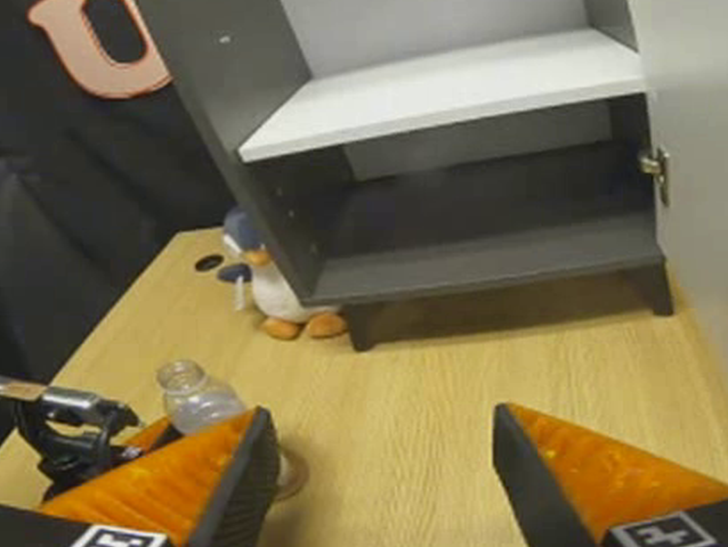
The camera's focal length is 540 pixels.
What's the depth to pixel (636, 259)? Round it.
0.52 m.
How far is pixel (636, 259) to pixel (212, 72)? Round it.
0.48 m.
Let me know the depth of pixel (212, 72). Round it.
0.47 m.
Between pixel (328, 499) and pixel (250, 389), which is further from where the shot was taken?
Pixel (250, 389).
